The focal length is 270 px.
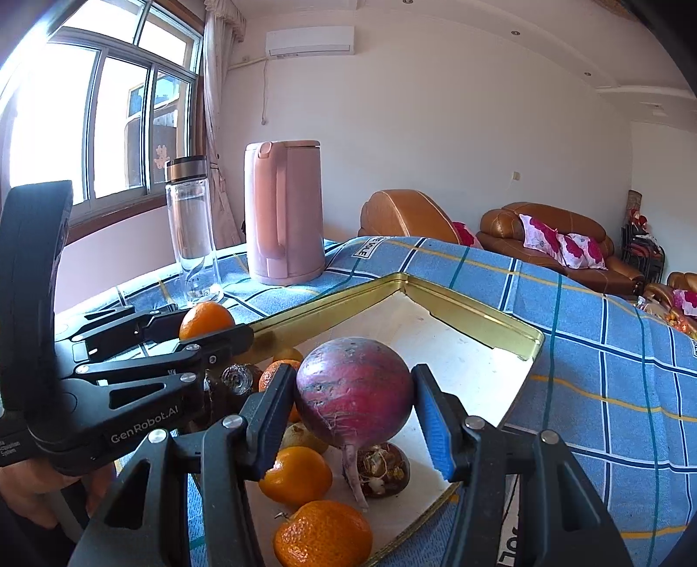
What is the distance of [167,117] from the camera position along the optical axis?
1397 mm

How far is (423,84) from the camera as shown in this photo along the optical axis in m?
1.79

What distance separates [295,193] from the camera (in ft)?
1.17

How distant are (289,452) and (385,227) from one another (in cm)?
140.7

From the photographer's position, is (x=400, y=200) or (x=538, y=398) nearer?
(x=538, y=398)

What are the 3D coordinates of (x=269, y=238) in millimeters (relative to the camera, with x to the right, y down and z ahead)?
(-107, -80, 329)

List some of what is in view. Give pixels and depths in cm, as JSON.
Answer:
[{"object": "round purple-red root", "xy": [355, 399], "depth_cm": 9.0}]

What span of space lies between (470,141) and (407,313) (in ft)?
8.31

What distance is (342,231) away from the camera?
2438 millimetres

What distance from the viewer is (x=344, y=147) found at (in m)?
2.08

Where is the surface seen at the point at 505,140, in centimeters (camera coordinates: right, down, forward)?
(153.4, -159.7, 200.1)

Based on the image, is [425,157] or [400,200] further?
[425,157]

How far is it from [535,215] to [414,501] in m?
2.82

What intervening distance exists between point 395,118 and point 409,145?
11.19 inches

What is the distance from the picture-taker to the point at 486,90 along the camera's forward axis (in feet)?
5.78

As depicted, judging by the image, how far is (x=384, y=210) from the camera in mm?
1431

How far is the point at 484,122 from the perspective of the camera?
6.339 ft

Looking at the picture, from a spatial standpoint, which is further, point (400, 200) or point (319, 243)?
point (400, 200)
